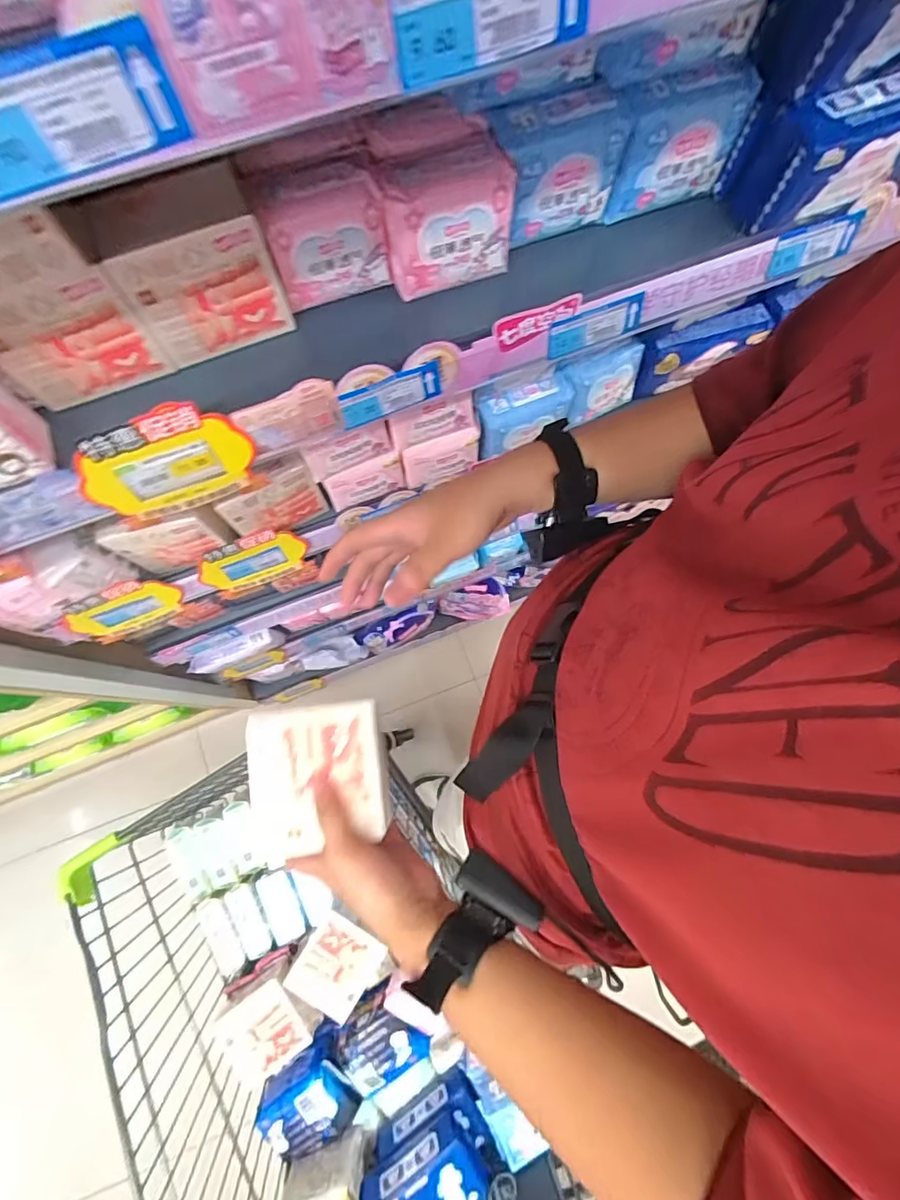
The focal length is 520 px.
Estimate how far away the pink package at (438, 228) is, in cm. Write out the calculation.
Edges: (381, 218), (516, 180)
Real span ≈ 11.9 cm
Span in pixels = √((516 − 381)² + (218 − 180)²) = 140 px
Depth = focal length × real span / span in pixels = 520 × 11.9 / 140 = 44.2 cm
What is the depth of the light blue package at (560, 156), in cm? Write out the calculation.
Edges: (500, 146), (631, 112)
Real span ≈ 11.7 cm
Span in pixels = √((631 − 500)² + (146 − 112)²) = 135 px
Depth = focal length × real span / span in pixels = 520 × 11.7 / 135 = 45.1 cm
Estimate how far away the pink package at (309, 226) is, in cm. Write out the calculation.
Edges: (301, 166), (341, 300)
Real span ≈ 11.6 cm
Span in pixels = √((341 − 301)² + (300 − 166)²) = 140 px
Depth = focal length × real span / span in pixels = 520 × 11.6 / 140 = 43.1 cm
